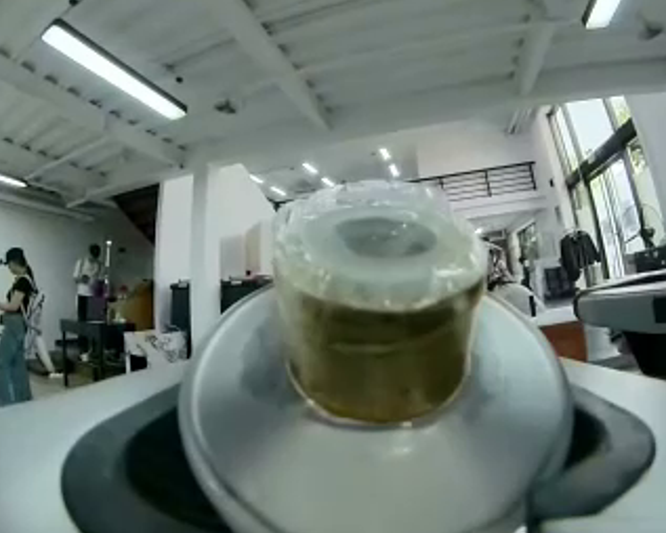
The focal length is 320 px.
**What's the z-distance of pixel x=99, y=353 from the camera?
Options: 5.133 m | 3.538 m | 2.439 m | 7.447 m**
3.538 m

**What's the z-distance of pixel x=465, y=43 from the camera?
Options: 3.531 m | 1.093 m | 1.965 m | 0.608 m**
1.965 m

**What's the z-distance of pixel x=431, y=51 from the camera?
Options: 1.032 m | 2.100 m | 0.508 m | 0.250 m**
2.100 m

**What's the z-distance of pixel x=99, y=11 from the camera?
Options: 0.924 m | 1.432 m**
1.432 m

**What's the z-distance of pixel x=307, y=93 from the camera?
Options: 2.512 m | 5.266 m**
2.512 m

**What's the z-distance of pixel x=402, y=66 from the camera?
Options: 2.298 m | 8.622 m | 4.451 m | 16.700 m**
2.298 m

